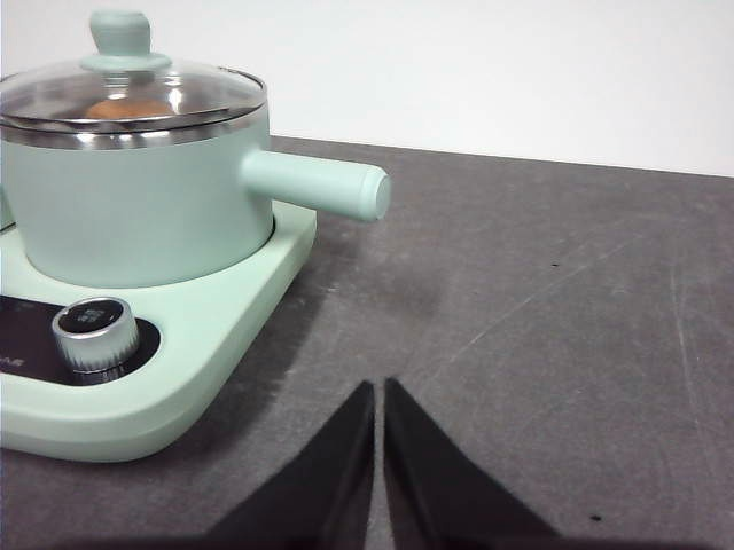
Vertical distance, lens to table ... 9 inches
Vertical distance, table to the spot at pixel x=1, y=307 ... 2 inches
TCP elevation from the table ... 5 inches
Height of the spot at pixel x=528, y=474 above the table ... 0 inches
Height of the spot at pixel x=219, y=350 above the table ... 2 inches
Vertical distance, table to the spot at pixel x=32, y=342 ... 2 inches
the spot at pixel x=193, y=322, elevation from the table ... 2 inches
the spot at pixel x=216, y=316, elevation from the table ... 2 inches
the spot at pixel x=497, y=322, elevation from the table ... 0 inches
